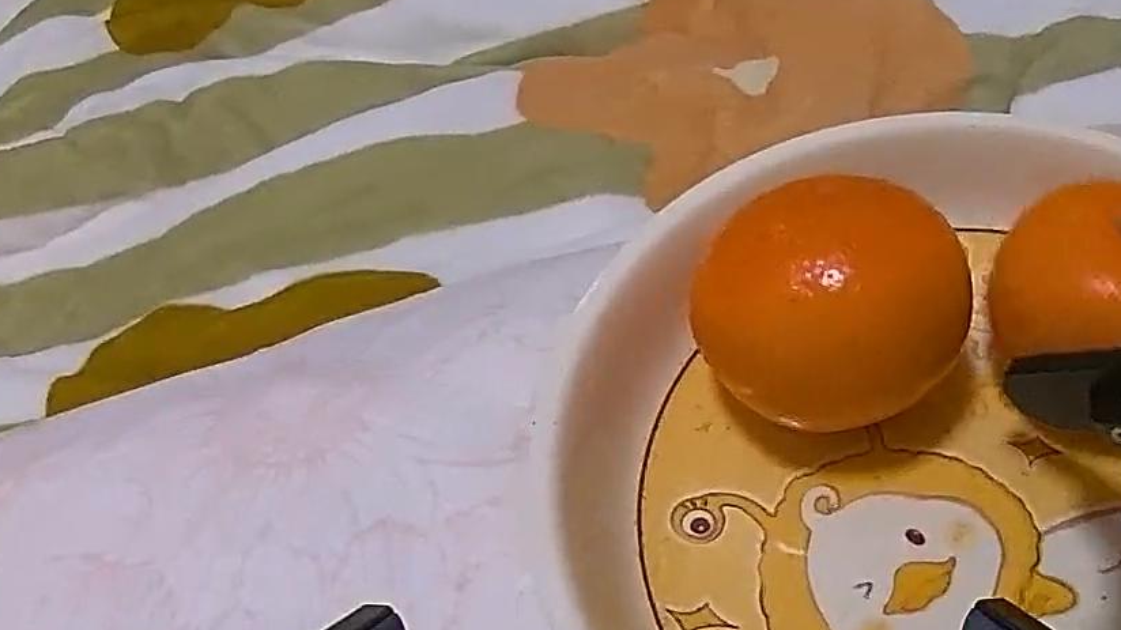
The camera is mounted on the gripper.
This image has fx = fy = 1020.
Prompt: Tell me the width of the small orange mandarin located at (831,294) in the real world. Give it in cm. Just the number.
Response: 6.0

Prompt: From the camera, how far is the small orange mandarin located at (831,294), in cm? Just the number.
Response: 20.2

